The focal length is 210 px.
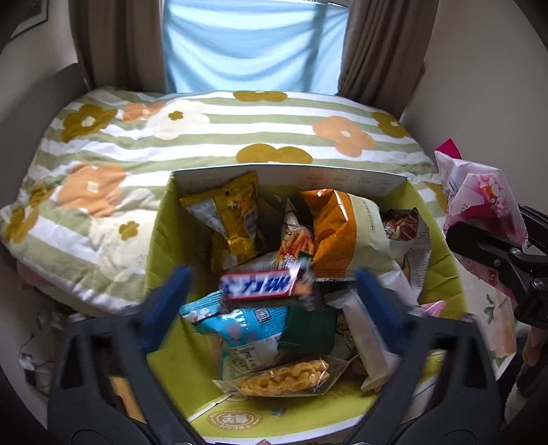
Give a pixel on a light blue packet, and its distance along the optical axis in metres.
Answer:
(240, 325), 0.165 metres

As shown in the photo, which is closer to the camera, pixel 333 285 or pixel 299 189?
pixel 333 285

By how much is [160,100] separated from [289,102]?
704mm

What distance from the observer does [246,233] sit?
0.798 ft

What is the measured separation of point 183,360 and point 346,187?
0.909ft

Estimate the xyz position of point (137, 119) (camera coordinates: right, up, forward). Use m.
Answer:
(-0.653, 0.436, 0.789)

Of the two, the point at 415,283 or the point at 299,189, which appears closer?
the point at 415,283

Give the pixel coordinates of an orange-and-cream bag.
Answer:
(343, 233)

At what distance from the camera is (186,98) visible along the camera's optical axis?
91.5 centimetres

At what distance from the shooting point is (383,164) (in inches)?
31.58

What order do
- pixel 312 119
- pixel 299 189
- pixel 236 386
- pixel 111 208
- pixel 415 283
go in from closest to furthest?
1. pixel 236 386
2. pixel 415 283
3. pixel 299 189
4. pixel 111 208
5. pixel 312 119

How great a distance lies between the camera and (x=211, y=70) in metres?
1.021

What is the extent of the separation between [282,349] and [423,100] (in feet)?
4.900

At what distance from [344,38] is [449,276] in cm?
134.5

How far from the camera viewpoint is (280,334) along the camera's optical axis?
0.163 meters

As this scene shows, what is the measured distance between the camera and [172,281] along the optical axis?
0.293 feet

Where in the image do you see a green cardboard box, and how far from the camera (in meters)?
[161, 240], 0.178 meters

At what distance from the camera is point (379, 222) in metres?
0.198

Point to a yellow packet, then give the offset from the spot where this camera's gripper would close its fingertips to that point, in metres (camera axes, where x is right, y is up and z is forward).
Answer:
(233, 216), offset (-0.045, 0.029, 0.100)

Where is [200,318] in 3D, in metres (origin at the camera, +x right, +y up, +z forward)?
(-0.068, -0.101, 0.170)

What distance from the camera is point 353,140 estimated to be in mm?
865
